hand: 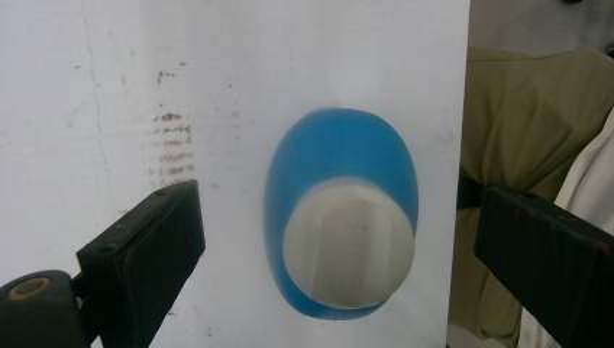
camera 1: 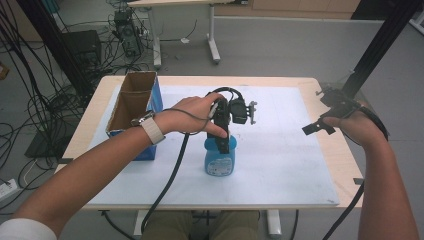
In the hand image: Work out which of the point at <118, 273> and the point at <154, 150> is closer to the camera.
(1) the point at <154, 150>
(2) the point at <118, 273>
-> (2)
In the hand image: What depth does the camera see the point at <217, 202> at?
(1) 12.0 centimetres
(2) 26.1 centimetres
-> (2)
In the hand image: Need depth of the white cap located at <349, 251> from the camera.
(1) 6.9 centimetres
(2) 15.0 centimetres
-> (1)
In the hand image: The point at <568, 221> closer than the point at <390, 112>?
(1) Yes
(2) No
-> (1)
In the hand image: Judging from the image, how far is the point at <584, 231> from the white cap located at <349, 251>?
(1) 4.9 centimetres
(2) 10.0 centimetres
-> (1)
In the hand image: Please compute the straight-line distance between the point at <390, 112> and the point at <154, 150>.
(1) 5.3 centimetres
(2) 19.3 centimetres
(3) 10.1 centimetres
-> (2)
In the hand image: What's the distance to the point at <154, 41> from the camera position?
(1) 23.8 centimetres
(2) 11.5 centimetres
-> (1)
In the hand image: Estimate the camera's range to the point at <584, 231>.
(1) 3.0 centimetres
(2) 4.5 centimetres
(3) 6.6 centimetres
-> (3)
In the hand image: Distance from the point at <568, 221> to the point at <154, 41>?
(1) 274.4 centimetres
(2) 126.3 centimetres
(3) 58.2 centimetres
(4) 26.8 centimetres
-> (4)
